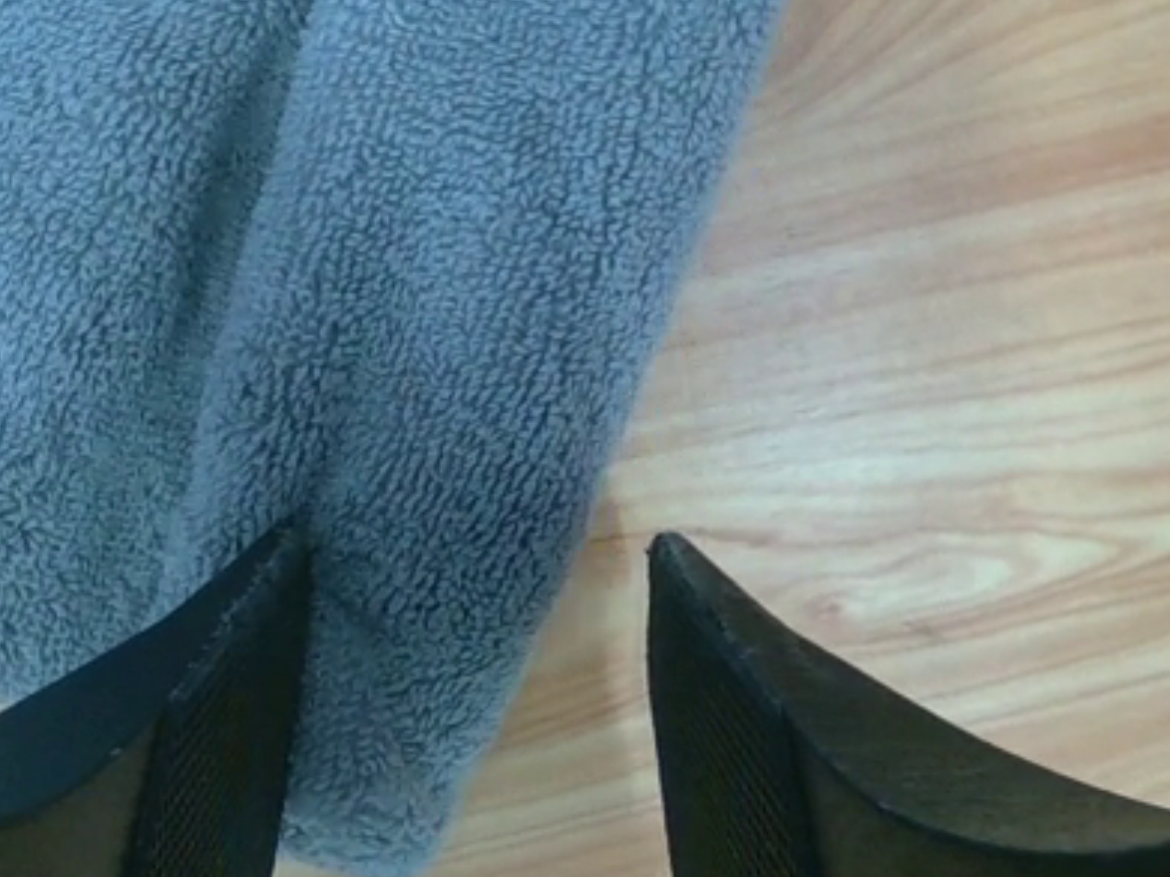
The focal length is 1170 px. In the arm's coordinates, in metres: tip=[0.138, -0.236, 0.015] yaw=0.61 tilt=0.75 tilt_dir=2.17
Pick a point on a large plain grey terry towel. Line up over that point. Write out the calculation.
Large plain grey terry towel: at (88, 145)
Spot straight below the gripper: (475, 576)
Offset right in the picture: about -0.049 m
Offset up in the picture: about 0.054 m
Picture right, in the arm's axes = (cos(yaw), sin(yaw)) = (cos(0.61), sin(0.61)) = (0.820, 0.573)
Picture up, in the arm's axes = (-sin(yaw), cos(yaw)) = (-0.573, 0.820)
Move = offset right * picture right + offset up * picture up = -0.049 * (0.820, 0.573) + 0.054 * (-0.573, 0.820) = (-0.071, 0.016) m
Goal = tip + move = (0.138, -0.236) + (-0.071, 0.016) = (0.067, -0.220) m
Distance to move = sqrt((-0.071)^2 + 0.016^2) = 0.073 m
Lined up to begin with (within 0.02 m)? 0.073 >= 0.02, so no
